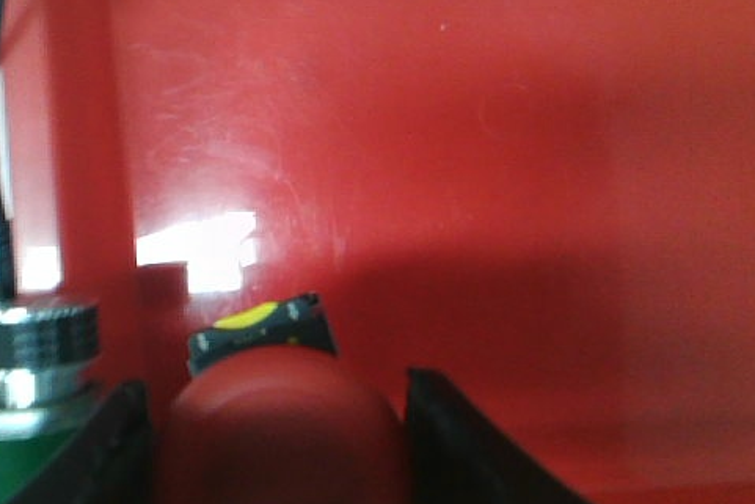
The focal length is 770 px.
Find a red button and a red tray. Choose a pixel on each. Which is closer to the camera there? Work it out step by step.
Red button: pixel (283, 487), depth ≈ 10.2 cm
Red tray: pixel (482, 104), depth ≈ 22.6 cm
Comparison: 10.2 < 22.6
Closer: red button
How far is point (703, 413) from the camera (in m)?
0.220
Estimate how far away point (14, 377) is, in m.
0.164
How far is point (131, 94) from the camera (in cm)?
23.1
